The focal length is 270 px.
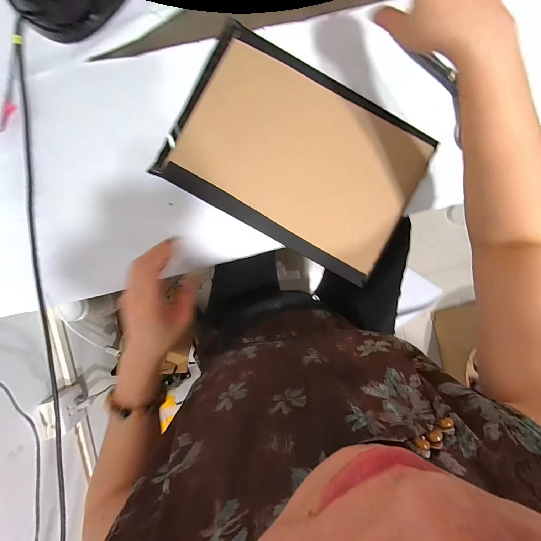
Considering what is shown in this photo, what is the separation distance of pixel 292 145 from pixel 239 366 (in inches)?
13.05

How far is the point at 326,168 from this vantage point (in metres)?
0.42

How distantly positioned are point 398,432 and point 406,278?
1109 mm

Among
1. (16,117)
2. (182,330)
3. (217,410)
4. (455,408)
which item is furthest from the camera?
(16,117)

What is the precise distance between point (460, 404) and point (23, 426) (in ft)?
2.58

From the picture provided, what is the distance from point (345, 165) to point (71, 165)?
1.398 ft

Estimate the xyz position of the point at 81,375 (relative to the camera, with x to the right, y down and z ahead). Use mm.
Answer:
(-561, 312, 786)

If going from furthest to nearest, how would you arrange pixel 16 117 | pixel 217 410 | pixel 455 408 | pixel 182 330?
1. pixel 16 117
2. pixel 182 330
3. pixel 217 410
4. pixel 455 408

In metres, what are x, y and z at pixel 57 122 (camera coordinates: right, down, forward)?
(-0.323, -0.224, 0.402)

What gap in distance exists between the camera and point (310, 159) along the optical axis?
0.42m

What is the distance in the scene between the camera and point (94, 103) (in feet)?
1.32

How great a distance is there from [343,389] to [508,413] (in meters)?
0.12

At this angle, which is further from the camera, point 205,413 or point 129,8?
point 129,8

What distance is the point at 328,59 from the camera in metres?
0.42

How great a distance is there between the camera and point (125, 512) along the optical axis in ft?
0.66

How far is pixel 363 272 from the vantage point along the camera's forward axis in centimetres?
41.9

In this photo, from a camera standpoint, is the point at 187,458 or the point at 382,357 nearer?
the point at 187,458

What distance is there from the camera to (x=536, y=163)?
27.0 cm

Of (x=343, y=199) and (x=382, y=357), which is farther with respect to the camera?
(x=343, y=199)

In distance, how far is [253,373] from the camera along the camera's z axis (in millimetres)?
284

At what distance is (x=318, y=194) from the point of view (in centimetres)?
42.7

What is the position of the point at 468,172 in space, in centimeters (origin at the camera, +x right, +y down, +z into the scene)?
(23.2, -11.5, 31.1)

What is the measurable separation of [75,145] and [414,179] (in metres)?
0.53
